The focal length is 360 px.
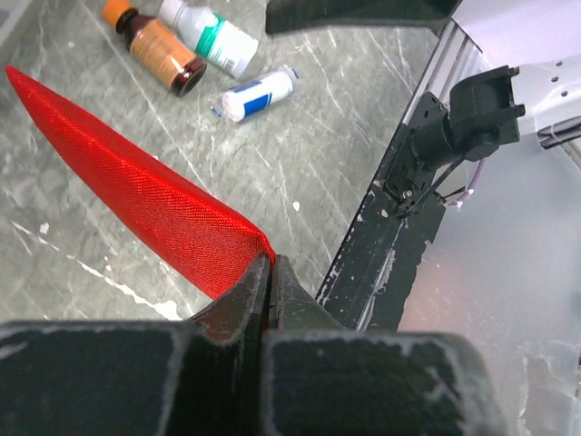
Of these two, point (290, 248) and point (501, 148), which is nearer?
point (290, 248)

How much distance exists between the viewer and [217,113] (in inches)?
15.07

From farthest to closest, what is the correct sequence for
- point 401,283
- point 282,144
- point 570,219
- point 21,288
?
point 570,219
point 401,283
point 282,144
point 21,288

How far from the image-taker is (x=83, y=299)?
0.299 metres

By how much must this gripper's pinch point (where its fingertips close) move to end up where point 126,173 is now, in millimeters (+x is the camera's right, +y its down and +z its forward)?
(-74, -39, 9)

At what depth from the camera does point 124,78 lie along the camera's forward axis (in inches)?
13.83

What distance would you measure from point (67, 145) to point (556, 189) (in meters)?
0.813

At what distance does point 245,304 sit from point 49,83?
1.118 ft

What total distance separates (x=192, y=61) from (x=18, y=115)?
159 mm

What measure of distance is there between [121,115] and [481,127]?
38.6 centimetres

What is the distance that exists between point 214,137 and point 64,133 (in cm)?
22.3

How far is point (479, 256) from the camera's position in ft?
1.760

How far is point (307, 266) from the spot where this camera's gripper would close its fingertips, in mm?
256

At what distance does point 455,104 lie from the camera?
41.8cm

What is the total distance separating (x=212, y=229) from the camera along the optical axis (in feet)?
0.498

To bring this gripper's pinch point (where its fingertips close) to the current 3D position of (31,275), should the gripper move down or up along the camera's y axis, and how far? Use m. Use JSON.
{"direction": "down", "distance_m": 0.026}

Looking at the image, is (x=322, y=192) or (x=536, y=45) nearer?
(x=322, y=192)

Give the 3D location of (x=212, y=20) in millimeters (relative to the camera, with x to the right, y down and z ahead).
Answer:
(-78, -203, 358)

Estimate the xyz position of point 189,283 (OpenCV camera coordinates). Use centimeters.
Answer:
(-9.6, 6.1, 34.0)

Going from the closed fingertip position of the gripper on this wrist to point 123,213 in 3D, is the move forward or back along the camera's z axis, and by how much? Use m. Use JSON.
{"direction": "forward", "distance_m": 0.022}

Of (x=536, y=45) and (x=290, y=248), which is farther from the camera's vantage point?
(x=536, y=45)

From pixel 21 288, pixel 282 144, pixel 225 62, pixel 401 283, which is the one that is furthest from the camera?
pixel 401 283

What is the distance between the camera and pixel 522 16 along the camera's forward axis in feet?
1.907

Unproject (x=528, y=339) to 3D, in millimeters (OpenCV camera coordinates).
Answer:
(377, 187, 554)

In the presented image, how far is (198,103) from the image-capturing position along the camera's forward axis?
1.252ft

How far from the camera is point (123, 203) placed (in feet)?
0.551
